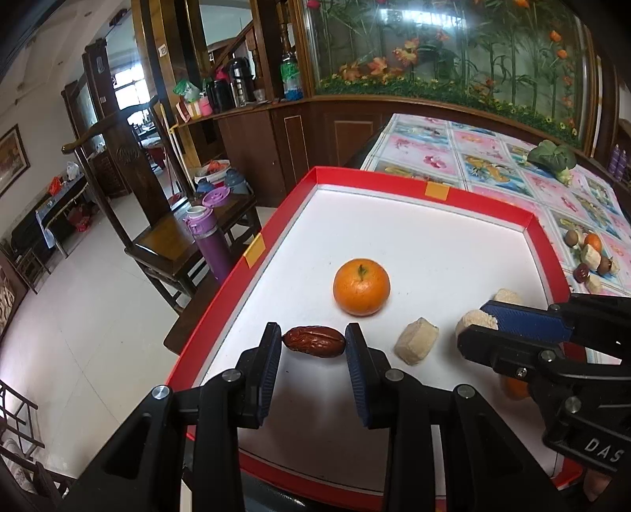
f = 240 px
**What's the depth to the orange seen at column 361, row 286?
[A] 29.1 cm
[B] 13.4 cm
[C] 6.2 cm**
[B] 13.4 cm

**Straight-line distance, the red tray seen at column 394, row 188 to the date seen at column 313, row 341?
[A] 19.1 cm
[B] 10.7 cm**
[A] 19.1 cm

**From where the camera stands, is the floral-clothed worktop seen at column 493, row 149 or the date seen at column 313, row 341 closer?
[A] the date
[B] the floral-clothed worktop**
[A] the date

